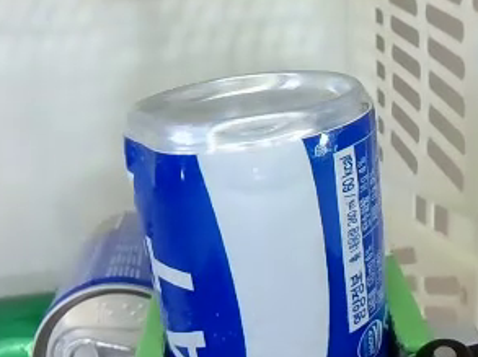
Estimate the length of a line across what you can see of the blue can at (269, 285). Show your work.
True size ≈ 4.4 cm
Edges: (157, 296), (383, 275)
Size in pixels = √((383 − 157)² + (296 − 275)²) = 227 px
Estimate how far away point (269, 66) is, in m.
0.279
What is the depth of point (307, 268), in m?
0.101
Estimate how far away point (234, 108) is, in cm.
10.6
